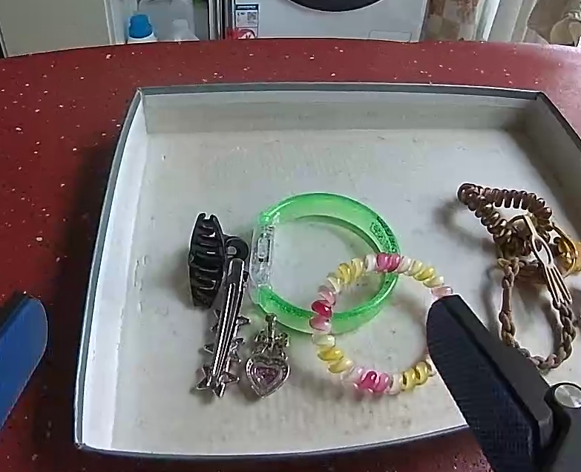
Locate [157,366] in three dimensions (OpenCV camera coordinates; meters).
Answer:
(-0.056, 0.058, 0.189)

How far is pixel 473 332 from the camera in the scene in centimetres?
9.6

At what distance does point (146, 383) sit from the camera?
183 mm

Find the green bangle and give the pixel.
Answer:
(327, 260)

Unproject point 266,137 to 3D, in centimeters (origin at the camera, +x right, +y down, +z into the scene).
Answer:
(-1.5, -6.2, 28.7)

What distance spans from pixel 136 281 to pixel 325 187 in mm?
118

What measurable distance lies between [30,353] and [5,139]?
24.7 cm

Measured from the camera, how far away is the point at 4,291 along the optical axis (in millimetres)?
203

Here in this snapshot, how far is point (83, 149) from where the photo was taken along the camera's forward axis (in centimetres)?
27.3

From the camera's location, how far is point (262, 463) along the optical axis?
0.17m

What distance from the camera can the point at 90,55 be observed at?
34.9 centimetres

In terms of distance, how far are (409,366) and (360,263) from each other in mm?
53

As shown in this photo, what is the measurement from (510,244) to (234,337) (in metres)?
0.15

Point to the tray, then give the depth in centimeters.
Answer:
(112,194), 21.0 centimeters

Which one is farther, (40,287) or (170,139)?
(170,139)

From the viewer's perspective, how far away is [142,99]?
26.2 cm

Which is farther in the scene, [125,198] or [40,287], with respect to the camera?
[125,198]

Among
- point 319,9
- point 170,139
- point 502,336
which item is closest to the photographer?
point 502,336

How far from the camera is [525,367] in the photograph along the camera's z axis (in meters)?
0.08
